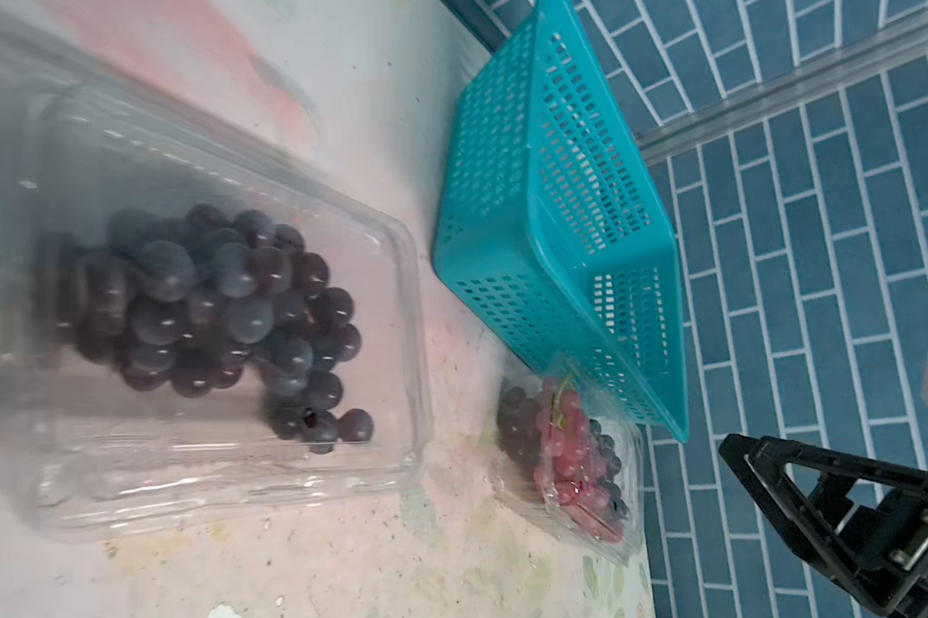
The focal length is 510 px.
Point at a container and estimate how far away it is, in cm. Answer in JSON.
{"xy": [116, 458], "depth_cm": 20.8}
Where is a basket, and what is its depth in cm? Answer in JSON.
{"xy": [582, 196], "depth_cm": 57.5}
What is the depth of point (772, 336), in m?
0.68
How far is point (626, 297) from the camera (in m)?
0.62
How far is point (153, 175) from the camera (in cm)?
23.7
